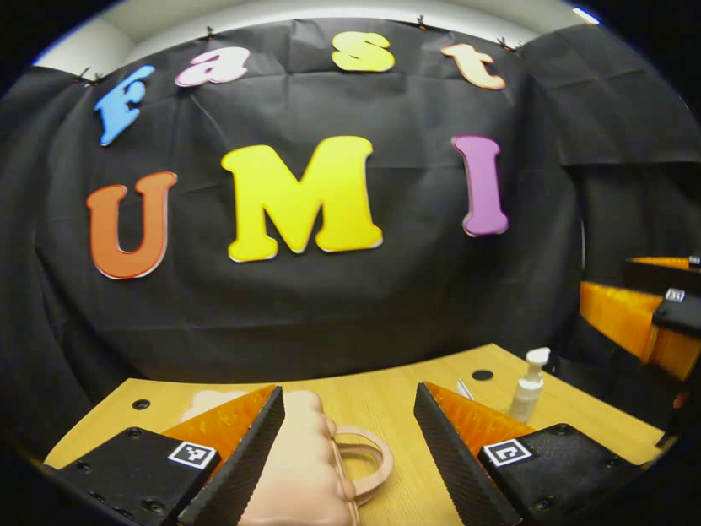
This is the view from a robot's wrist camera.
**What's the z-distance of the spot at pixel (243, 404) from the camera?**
Approximately 101 millimeters.

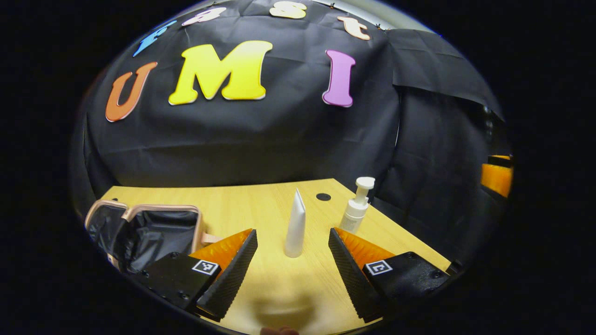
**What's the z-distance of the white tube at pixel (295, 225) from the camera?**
Approximately 229 millimeters.

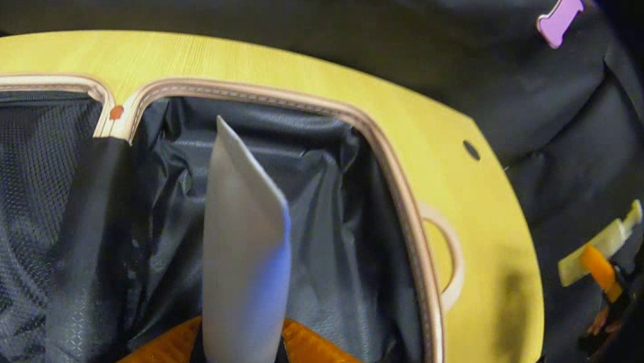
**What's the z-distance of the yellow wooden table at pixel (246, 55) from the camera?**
Approximately 390 millimeters.

